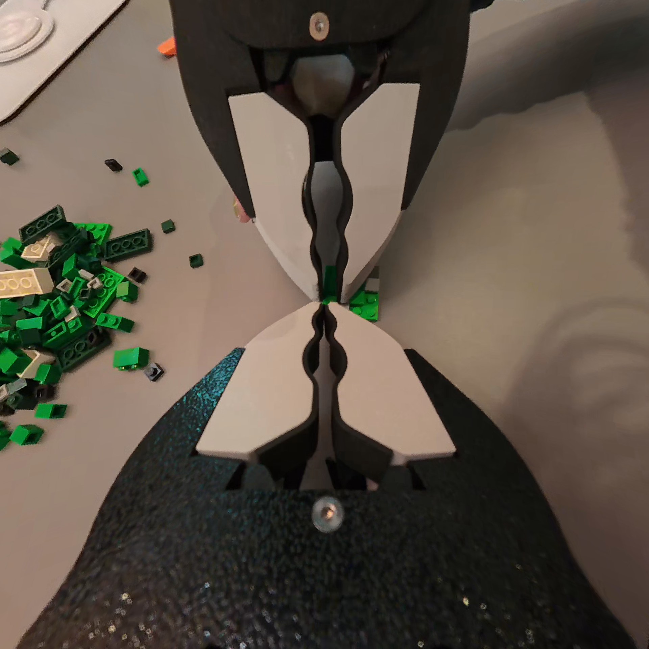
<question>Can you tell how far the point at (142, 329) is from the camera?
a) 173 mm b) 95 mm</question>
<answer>a) 173 mm</answer>
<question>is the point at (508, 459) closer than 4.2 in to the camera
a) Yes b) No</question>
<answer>a) Yes</answer>
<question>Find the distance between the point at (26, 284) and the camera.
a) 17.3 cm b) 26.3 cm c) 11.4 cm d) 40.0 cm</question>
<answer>a) 17.3 cm</answer>
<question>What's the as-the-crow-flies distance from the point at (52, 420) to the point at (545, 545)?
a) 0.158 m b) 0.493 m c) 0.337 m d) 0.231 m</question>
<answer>d) 0.231 m</answer>
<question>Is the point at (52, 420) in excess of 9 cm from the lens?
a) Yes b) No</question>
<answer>a) Yes</answer>
